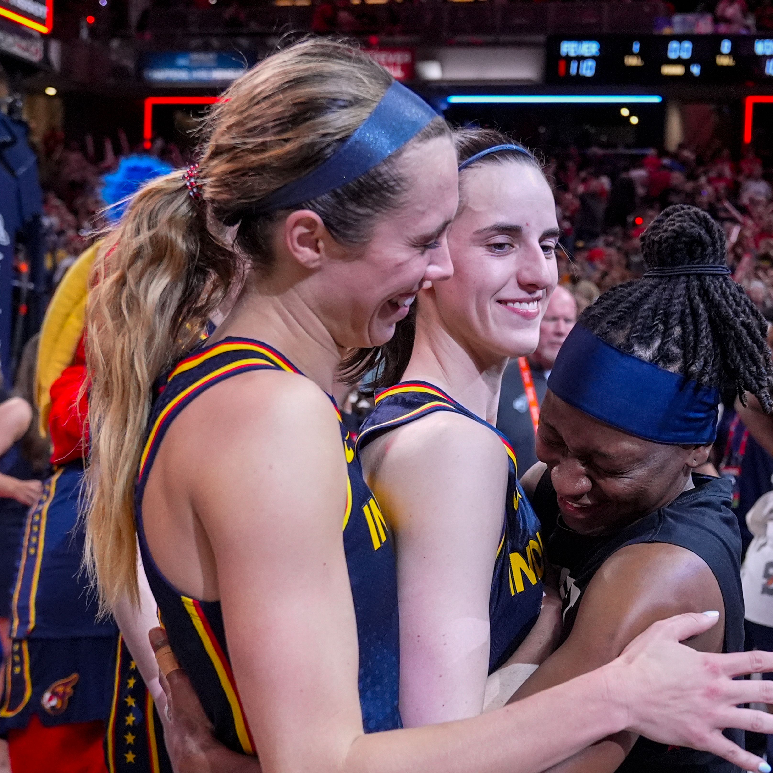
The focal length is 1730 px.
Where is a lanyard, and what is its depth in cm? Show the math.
Position in the image: (529, 391)
Endpoints: (522, 358), (537, 432)
Size in the image = √((537 − 522)² + (432 − 358)²) = 76 px
True size ≈ 15.8 cm
Distance from the camera = focal length × true size / size in the image = 1730 × 15.8 / 76 = 359.7 cm
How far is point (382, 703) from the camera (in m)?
1.560
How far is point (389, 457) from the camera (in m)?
1.624
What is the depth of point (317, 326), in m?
1.552
